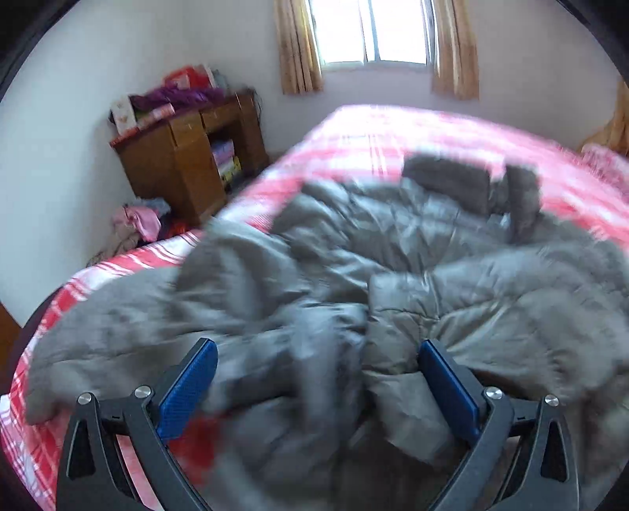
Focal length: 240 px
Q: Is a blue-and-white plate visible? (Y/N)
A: N
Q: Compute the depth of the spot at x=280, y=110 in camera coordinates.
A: 185.4 cm
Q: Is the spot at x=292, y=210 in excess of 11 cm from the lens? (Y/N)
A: Y
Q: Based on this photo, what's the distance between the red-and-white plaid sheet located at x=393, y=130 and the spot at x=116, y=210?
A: 156.7 cm
